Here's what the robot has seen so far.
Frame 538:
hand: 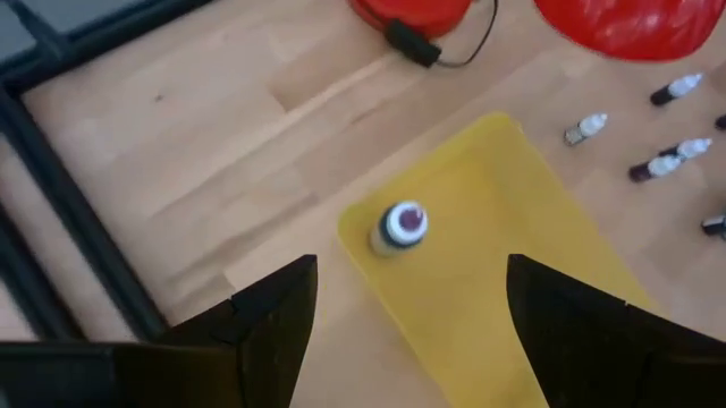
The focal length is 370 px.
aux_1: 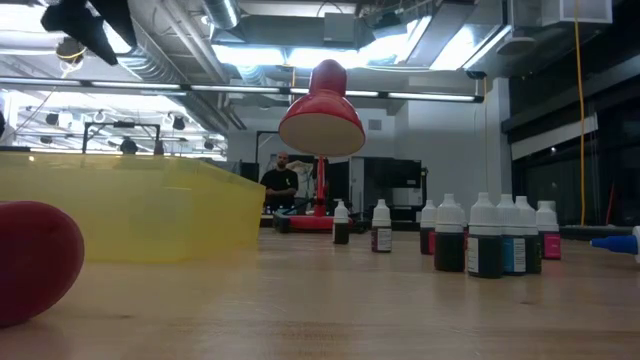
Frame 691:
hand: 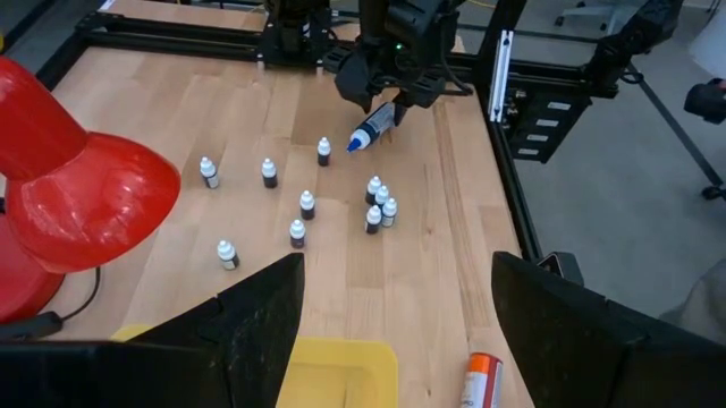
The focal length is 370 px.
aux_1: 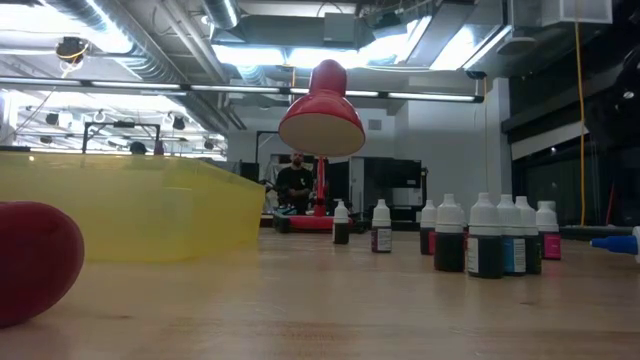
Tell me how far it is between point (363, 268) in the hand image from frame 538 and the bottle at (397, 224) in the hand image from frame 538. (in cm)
9.8 centimetres.
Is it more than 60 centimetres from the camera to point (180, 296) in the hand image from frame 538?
No.
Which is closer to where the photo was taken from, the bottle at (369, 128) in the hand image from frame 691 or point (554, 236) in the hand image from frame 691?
The bottle at (369, 128) in the hand image from frame 691.
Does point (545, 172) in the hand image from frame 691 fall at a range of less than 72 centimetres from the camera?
No.
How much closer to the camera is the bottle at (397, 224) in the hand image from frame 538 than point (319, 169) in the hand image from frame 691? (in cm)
28.9 centimetres.
